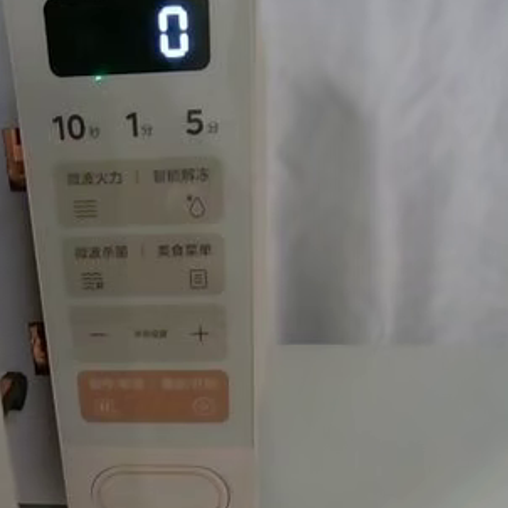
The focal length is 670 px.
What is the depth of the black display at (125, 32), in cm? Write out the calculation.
True span ≈ 5.1 cm
Opposite edges: (47, 37), (206, 28)
Apparent span = √((206 − 47)² + (37 − 28)²) = 159 px
Depth = focal length × true span / apparent span = 670 × 5.1 / 159 = 21.5 cm
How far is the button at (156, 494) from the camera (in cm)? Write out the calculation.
True span ≈ 5.7 cm
Opposite edges: (93, 494), (227, 494)
Apparent span = 227 − 93 = 134 px
Depth = focal length × true span / apparent span = 670 × 5.7 / 134 = 28.5 cm
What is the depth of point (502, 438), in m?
0.39
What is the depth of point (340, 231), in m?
0.57
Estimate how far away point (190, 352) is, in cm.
25.1
